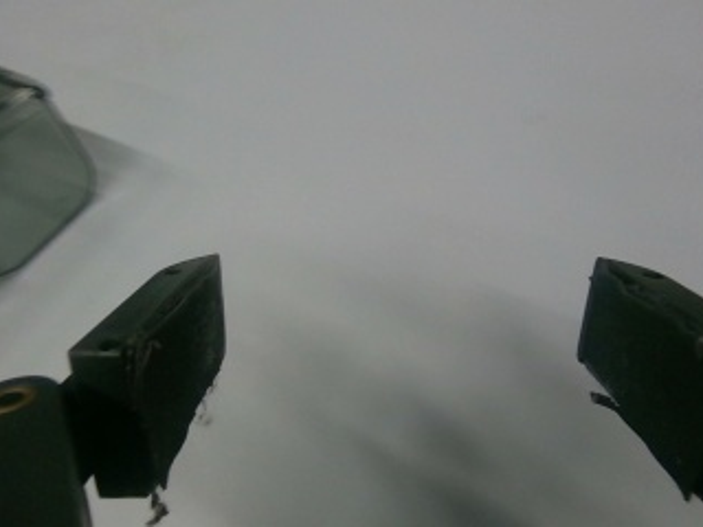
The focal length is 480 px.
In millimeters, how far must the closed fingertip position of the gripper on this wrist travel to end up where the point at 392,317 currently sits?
48

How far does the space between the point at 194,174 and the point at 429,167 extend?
100 mm

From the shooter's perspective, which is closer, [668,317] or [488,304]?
[668,317]

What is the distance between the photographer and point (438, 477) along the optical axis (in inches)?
5.10

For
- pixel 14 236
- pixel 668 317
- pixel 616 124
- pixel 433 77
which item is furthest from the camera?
pixel 433 77

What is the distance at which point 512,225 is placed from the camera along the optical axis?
0.18m

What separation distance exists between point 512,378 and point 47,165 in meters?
0.18

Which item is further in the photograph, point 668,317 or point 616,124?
point 616,124

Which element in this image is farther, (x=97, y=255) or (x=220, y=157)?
(x=220, y=157)

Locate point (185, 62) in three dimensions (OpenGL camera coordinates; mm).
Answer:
(-89, 108, -256)

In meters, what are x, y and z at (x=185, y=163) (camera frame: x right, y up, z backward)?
(-0.073, 0.044, -0.210)

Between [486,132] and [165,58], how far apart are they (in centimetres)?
17.8

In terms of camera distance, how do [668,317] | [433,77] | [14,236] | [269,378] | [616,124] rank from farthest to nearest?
1. [433,77]
2. [616,124]
3. [14,236]
4. [269,378]
5. [668,317]

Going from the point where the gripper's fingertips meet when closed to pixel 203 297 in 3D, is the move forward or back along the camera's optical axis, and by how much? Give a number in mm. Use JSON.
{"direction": "back", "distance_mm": 26}

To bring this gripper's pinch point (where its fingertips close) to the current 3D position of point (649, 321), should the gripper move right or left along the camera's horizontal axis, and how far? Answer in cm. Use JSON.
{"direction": "right", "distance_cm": 3.8}

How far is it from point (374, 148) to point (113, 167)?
0.12m

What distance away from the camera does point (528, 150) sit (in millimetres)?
198

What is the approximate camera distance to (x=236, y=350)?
15.6 centimetres

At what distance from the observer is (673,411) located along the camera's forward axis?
0.234 ft

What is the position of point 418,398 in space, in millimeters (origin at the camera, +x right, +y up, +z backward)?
(20, -40, -142)

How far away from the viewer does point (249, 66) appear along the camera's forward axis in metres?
0.25

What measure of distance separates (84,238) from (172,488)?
107 mm

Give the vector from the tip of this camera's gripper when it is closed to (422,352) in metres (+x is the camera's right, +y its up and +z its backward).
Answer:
(0.013, -0.022, -0.038)

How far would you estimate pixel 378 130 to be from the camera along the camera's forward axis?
0.21m

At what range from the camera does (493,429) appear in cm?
13.5

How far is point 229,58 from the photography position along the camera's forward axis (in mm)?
256

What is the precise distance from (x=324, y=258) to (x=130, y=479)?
0.11 meters
